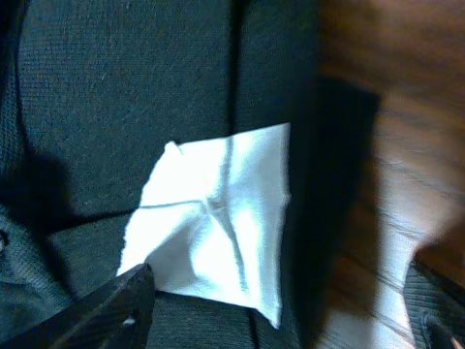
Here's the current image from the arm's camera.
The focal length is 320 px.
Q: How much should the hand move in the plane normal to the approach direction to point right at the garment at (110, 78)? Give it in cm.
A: 4 centimetres to the left, then 6 centimetres up
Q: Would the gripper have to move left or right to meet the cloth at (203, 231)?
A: left
